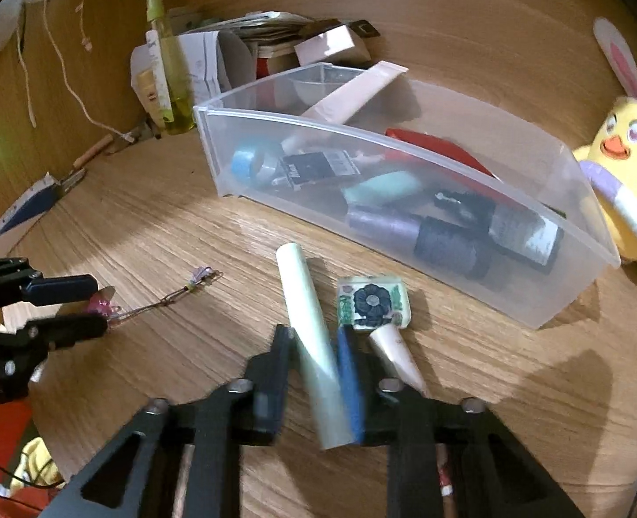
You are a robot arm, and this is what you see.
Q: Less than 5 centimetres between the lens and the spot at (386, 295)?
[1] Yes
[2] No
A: 2
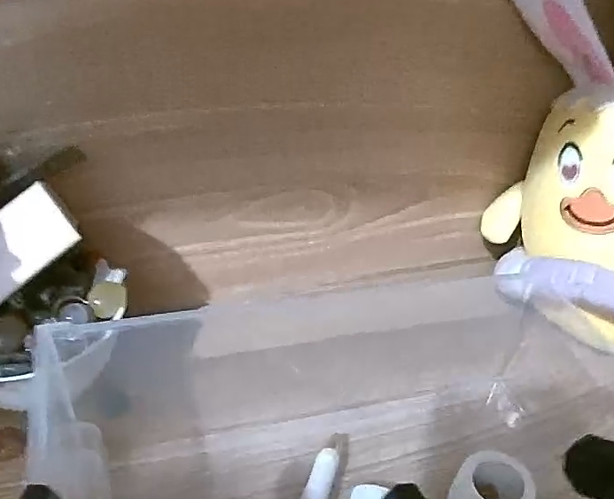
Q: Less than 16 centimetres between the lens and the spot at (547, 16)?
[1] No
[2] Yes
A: 1
